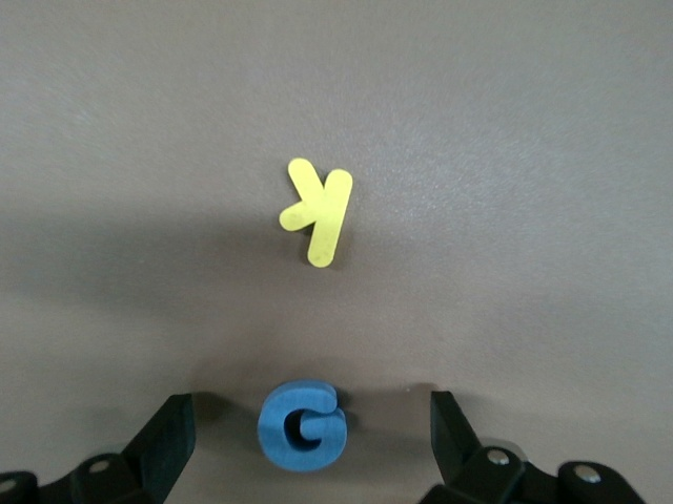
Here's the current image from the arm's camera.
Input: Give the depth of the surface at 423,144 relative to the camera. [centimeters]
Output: 14.1 centimeters
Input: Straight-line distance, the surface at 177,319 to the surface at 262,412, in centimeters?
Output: 4.4 centimeters
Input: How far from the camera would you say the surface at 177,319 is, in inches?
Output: 5.7 inches
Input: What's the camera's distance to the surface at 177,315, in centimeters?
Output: 14.4 centimeters
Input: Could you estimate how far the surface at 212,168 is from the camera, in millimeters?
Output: 140 millimeters
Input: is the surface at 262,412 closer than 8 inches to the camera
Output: yes
